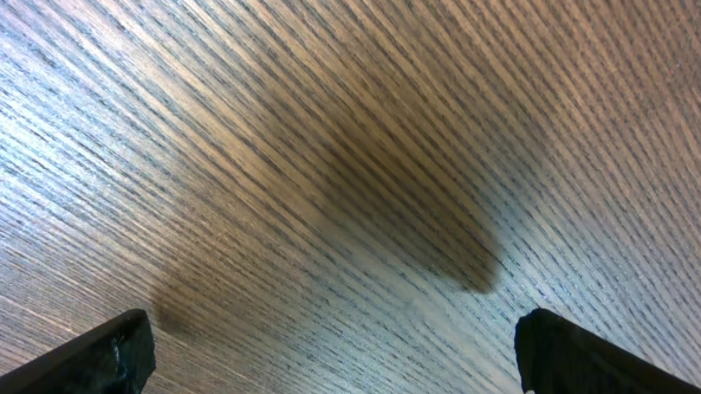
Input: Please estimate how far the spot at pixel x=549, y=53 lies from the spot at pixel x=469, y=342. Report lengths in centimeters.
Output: 7.9 cm
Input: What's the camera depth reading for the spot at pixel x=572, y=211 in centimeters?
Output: 9.8 cm
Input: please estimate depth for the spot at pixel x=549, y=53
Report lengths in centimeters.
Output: 8.2 cm
